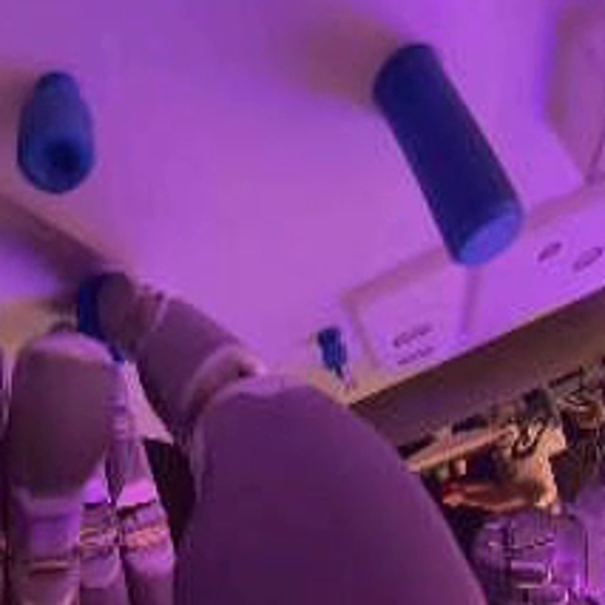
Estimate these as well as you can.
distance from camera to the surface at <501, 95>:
4.0in
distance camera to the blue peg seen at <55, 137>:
2.0in
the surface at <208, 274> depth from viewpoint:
5.0in
